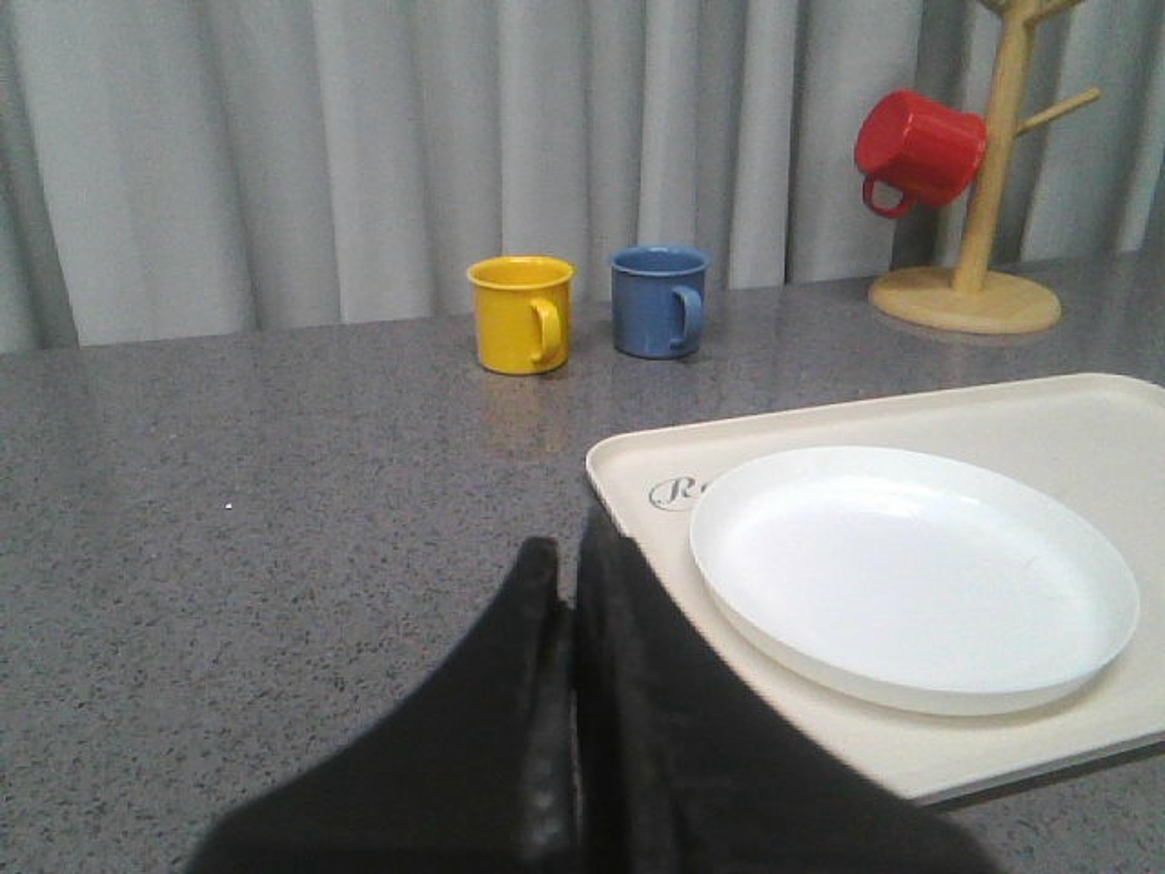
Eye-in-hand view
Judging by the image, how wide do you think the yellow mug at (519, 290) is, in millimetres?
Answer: My estimate is 67 millimetres.
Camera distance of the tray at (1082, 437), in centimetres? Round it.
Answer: Its depth is about 54 centimetres.
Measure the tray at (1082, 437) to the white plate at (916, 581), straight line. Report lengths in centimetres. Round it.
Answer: They're about 21 centimetres apart.
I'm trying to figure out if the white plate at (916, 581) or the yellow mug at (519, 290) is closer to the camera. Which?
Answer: The white plate, by the look of it.
